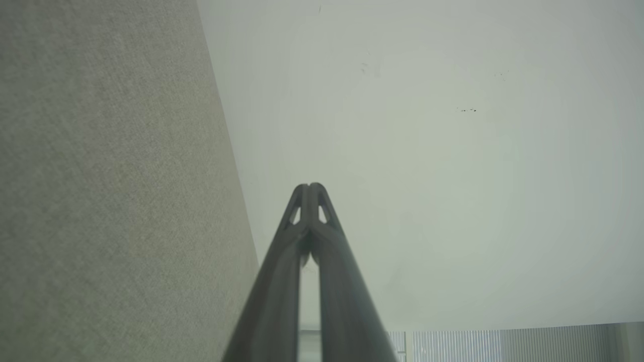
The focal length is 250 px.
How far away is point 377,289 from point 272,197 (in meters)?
0.601

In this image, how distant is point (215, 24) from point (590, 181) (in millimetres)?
1055

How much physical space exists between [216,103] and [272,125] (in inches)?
10.26

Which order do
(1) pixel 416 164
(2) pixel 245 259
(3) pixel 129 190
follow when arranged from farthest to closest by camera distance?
1. (1) pixel 416 164
2. (2) pixel 245 259
3. (3) pixel 129 190

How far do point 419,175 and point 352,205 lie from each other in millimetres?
208

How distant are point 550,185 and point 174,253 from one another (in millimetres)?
918

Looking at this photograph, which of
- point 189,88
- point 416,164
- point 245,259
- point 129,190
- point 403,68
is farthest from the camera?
point 416,164

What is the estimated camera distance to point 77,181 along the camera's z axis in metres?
0.135

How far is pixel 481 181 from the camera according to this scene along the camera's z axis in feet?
2.218

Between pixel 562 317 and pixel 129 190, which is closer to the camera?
pixel 129 190

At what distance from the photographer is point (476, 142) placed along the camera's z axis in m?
0.610

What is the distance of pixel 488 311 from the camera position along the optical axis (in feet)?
3.185

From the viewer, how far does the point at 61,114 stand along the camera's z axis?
12.5 centimetres

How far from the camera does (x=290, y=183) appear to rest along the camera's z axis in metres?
0.683

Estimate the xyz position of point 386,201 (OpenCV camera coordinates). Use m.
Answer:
(0.195, 0.083, 0.723)

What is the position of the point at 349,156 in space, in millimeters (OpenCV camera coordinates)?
(76, -45, 637)

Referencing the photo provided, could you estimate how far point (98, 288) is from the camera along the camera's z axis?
0.481ft

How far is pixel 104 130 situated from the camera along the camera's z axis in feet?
0.502

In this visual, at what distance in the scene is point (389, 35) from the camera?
0.480 metres

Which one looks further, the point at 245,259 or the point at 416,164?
the point at 416,164

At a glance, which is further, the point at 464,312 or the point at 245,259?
the point at 464,312

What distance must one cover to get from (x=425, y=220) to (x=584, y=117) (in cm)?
46.8

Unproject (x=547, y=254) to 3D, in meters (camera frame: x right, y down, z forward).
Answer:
(0.814, 0.291, 0.842)
